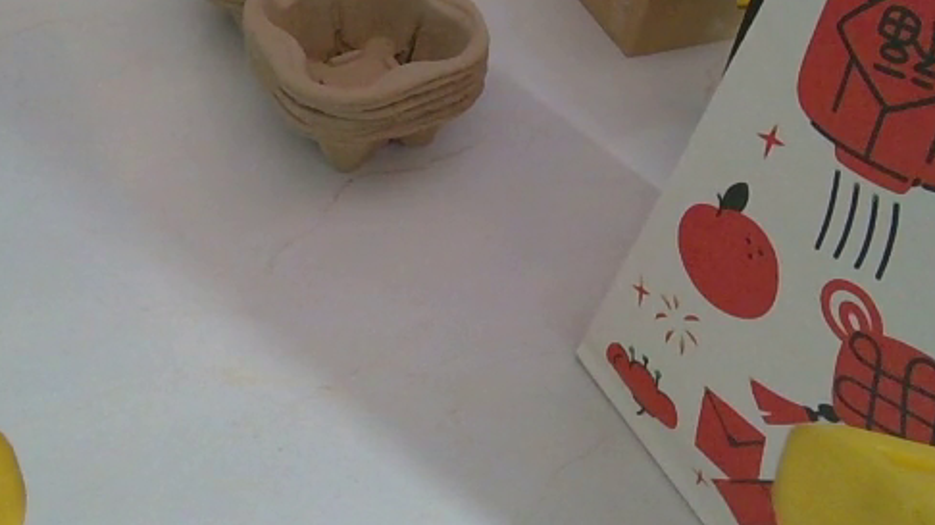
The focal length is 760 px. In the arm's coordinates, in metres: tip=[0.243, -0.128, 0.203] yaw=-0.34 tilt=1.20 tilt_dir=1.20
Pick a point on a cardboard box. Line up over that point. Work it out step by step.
Cardboard box: pixel (649, 12)
Going straight down, the gripper lands: below the image
Gap right in the image: about 0.161 m
Gap up in the image: about 0.328 m
Image right, in the arm's axes = (cos(yaw), sin(yaw)) = (cos(-0.34), sin(-0.34)) = (0.943, -0.333)
Image up, in the arm's axes = (-sin(yaw), cos(yaw)) = (0.333, 0.943)
Move = gap right * image right + gap up * image up = 0.161 * (0.943, -0.333) + 0.328 * (0.333, 0.943) = (0.261, 0.256) m
Target = tip + move = (0.243, -0.128) + (0.261, 0.256) = (0.504, 0.128) m
Length of the move = sqrt(0.261^2 + 0.256^2) = 0.366 m
Lined up already (within 0.02 m)? 0.366 >= 0.02, so no
